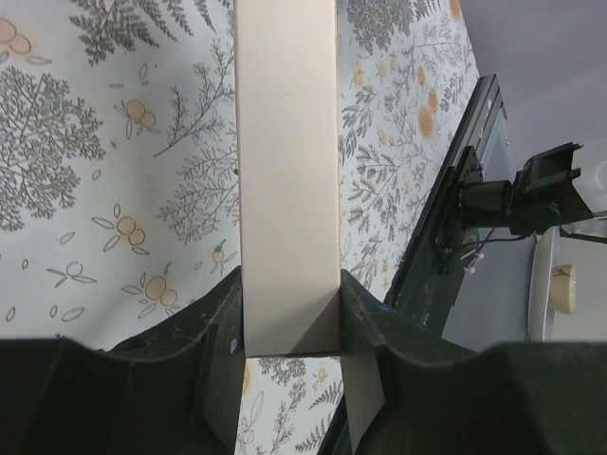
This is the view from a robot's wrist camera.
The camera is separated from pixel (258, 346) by 120 mm.
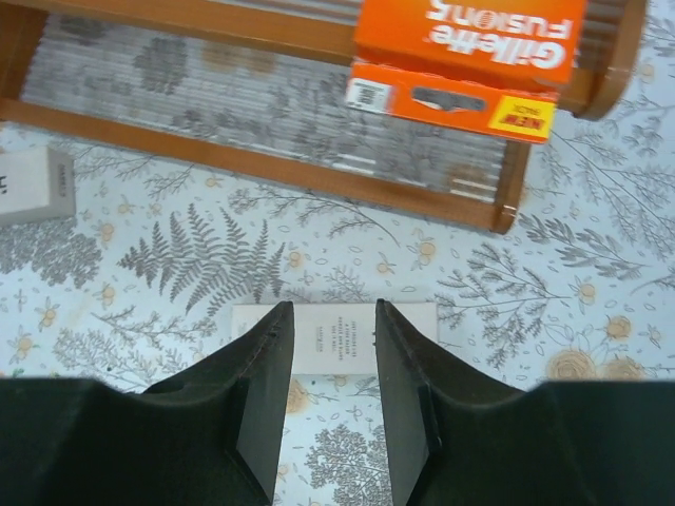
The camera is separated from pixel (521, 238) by 356 mm.
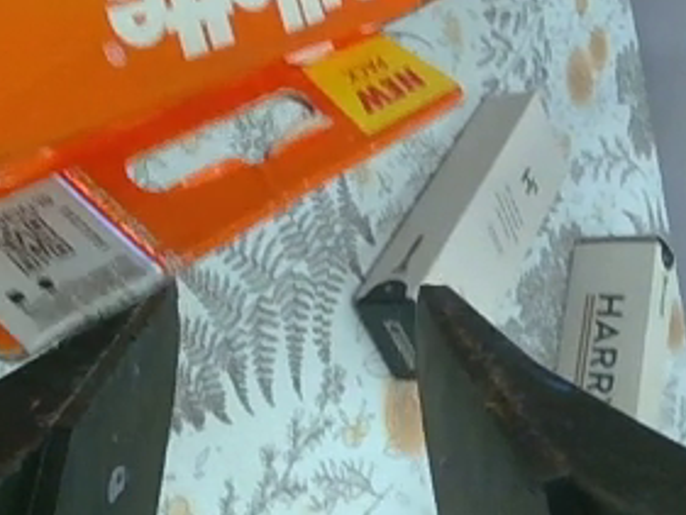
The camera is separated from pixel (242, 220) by 124 mm.
